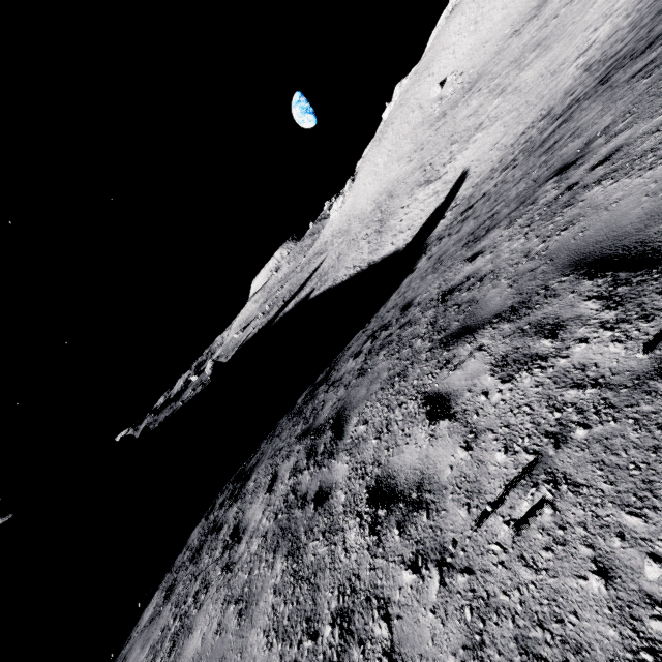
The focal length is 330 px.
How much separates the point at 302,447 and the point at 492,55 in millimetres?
60342

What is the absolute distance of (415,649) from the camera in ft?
6.32

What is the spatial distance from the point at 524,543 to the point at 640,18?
18024 millimetres

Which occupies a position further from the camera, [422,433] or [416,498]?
[422,433]

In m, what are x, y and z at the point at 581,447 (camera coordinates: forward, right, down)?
(1.90, 1.44, 0.67)

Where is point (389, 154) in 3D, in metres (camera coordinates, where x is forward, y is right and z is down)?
(66.31, 11.71, -35.33)

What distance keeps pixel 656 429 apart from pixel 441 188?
120ft

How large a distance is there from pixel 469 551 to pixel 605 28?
26.1m

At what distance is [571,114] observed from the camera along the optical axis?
977 centimetres

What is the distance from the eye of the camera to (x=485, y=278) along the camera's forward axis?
16.5 ft

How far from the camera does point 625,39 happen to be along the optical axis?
36.4ft

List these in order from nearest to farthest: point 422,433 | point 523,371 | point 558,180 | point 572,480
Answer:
1. point 572,480
2. point 523,371
3. point 422,433
4. point 558,180

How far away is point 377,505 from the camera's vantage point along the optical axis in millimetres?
3146

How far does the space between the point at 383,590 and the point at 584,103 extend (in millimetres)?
12265

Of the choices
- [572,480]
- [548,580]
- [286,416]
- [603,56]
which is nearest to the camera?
[548,580]

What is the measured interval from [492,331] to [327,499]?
9.05ft

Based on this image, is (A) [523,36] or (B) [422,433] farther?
(A) [523,36]

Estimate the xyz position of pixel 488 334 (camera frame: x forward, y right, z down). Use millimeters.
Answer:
(3502, 1669, 38)

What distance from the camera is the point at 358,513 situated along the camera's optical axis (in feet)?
10.9

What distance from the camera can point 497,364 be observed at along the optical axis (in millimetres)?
3051

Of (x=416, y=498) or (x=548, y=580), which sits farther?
(x=416, y=498)

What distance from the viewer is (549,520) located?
1782 mm

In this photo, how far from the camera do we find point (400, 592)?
227cm
